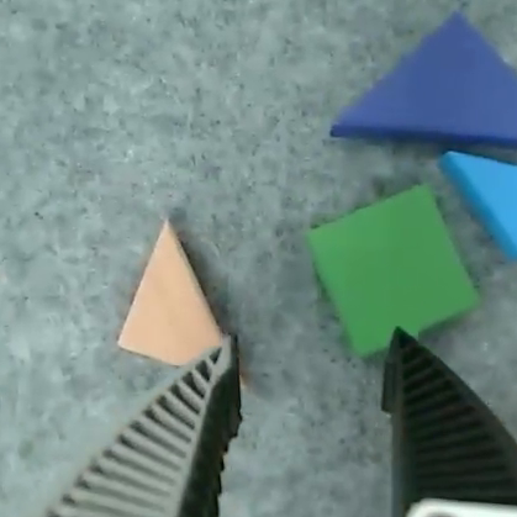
(1) If the wrist camera rolled 180 degrees about its lens axis, on which side of the tan triangle at (169, 328) would the dark blue triangle at (452, 94) appear, right or left?
Solution: Left
(2) Using pixel coordinates with the origin at the top-left corner, does the tan triangle at (169, 328) have a smaller x value than the dark blue triangle at (452, 94)?
Solution: Yes
(3) If the photo is rotated 90 degrees clockwise, which ends up farther right: the dark blue triangle at (452, 94) or the green square at (391, 270)?
Solution: The dark blue triangle
